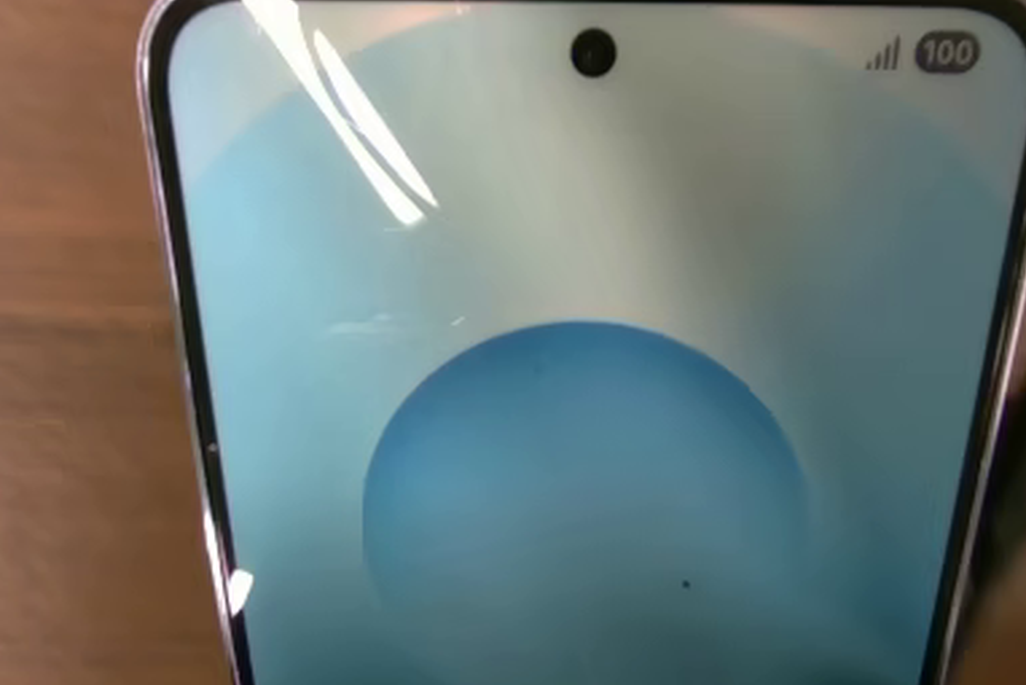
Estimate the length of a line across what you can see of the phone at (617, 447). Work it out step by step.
True span ≈ 7.3 cm
Edges: (197, 447), (987, 447)
Apparent span = 987 - 197 = 790 px
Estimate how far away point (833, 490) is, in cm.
8.1
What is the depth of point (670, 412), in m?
0.078
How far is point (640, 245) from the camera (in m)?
0.073
